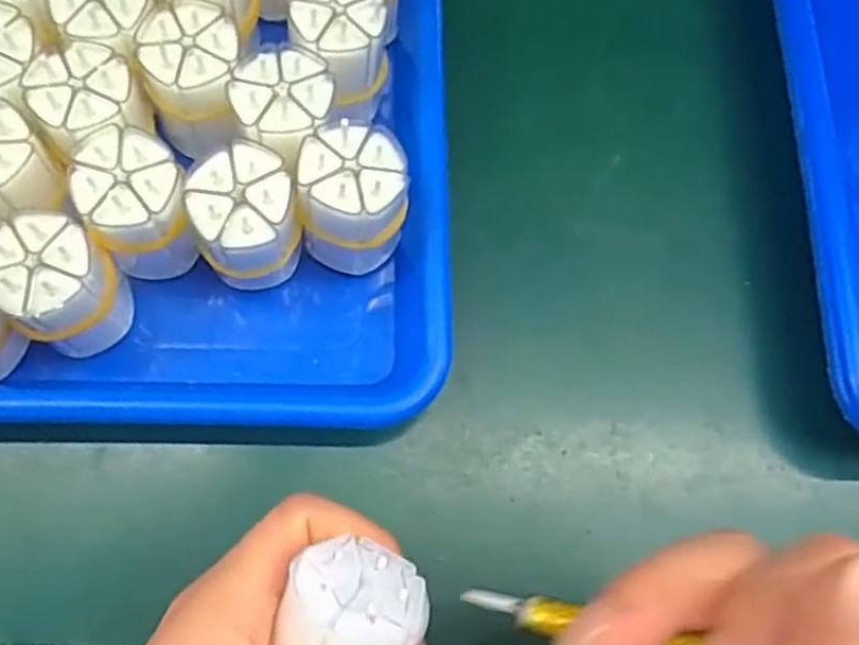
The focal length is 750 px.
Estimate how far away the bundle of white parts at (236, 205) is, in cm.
28.8
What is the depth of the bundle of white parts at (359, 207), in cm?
29.3
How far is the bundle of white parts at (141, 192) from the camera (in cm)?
29.0
